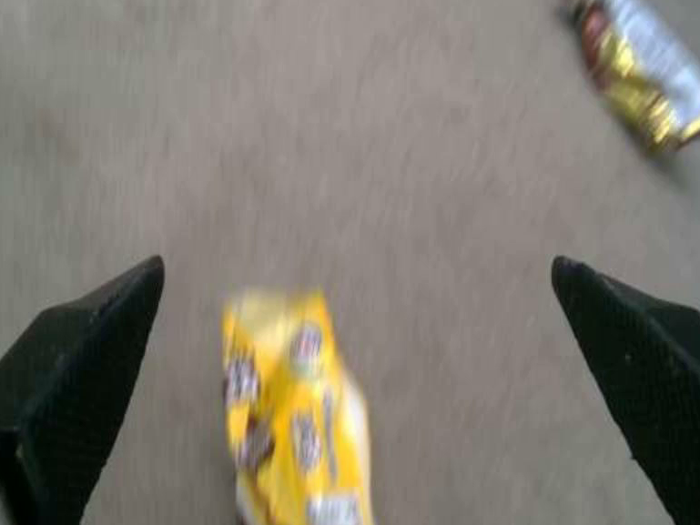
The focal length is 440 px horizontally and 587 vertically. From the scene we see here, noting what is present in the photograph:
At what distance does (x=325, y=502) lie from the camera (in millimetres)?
195

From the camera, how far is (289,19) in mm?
350

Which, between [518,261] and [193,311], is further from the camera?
[518,261]

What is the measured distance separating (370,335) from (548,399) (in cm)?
12.1

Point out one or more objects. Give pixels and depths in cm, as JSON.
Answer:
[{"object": "yellow wrapper", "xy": [297, 426], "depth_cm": 20.1}]

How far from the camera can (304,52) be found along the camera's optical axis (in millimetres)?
339

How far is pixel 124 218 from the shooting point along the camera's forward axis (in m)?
0.232

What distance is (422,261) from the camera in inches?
11.59

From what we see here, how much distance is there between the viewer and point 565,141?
0.414m

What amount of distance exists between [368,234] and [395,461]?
0.352 ft

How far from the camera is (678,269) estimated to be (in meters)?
0.393

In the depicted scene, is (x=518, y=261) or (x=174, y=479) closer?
(x=174, y=479)

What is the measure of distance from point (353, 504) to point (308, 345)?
0.062 metres

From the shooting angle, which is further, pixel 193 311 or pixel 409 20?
pixel 409 20

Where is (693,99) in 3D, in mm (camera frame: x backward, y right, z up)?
(-414, 308, 110)

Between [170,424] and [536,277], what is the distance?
25.6 cm

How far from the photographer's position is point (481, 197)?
341 millimetres

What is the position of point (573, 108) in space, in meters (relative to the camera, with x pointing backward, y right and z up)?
(-0.443, 0.217, 0.113)
